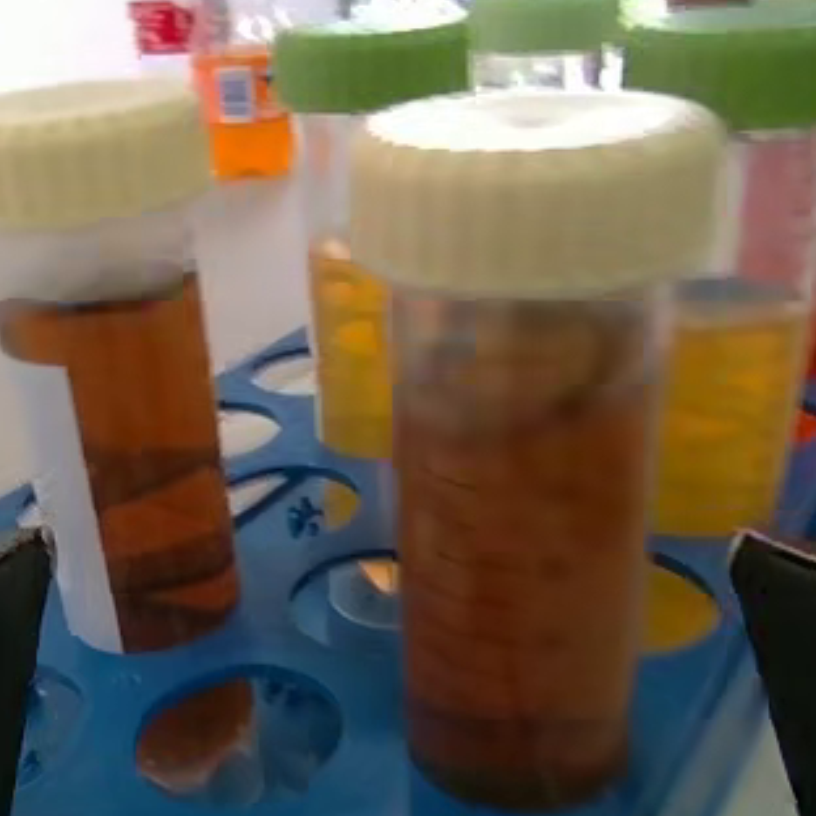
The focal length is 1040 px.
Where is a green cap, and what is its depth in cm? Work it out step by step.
Location: (346, 66)
Edges: (274, 72), (468, 61)
Size in the image = sqrt((468 - 274)**2 + (72 - 61)**2) = 194 px
Physical size ~ 3.4 cm
Distance from the camera = focal length * physical size / size in the image = 1040 * 3.4 / 194 = 18.2 cm
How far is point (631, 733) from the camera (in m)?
0.130
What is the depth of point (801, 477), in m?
0.189
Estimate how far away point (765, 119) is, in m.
0.142
